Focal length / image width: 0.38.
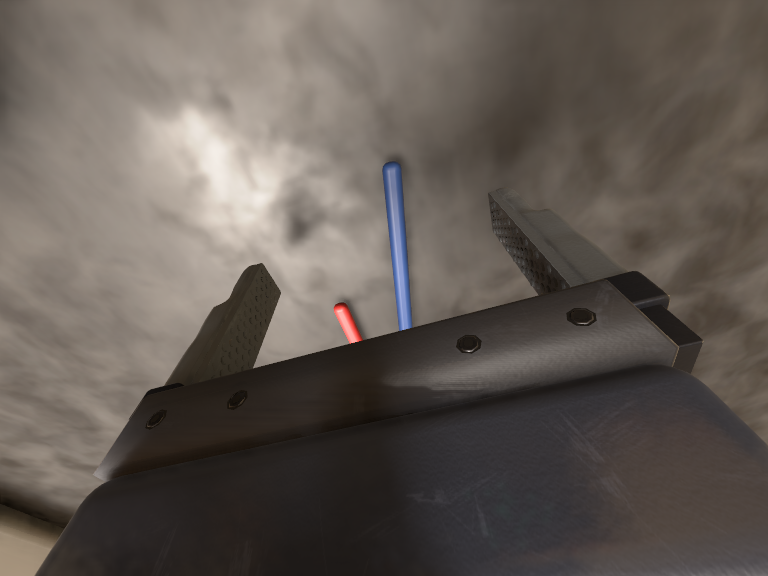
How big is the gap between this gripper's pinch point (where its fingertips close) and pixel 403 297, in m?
0.06

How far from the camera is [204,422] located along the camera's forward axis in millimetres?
67

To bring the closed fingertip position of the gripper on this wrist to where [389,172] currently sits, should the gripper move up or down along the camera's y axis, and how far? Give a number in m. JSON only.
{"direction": "up", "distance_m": 0.038}

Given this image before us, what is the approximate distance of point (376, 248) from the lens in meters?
0.19

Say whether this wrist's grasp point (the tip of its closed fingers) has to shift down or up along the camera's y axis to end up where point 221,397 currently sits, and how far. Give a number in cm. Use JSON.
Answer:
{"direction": "down", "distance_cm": 4.4}

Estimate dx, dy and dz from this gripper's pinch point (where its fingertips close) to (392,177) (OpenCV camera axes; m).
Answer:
(0.008, -0.036, 0.007)

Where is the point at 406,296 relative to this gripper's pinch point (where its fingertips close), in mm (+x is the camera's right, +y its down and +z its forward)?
(19, 26, 52)

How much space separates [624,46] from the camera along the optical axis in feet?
0.46

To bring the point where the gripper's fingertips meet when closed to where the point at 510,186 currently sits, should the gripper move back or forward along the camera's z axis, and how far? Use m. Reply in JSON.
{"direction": "forward", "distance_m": 0.020}

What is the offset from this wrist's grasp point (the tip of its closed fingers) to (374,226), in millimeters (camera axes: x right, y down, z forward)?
(-1, -16, 31)

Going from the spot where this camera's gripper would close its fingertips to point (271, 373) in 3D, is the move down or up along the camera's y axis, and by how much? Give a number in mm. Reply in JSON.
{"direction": "down", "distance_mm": 39}

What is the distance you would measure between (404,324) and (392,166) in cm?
10.6

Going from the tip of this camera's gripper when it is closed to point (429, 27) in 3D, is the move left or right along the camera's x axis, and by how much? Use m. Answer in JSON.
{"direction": "right", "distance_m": 0.023}

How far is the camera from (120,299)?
0.21m

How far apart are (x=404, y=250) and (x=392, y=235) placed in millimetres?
12

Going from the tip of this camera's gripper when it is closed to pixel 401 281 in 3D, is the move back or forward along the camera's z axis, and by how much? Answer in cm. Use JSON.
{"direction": "forward", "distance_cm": 4.4}

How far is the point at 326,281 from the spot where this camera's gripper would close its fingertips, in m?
0.06

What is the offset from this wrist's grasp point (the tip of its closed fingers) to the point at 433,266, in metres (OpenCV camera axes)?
(0.036, 0.006, 0.048)

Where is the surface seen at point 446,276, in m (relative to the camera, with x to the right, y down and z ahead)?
(0.041, -0.008, 0.208)
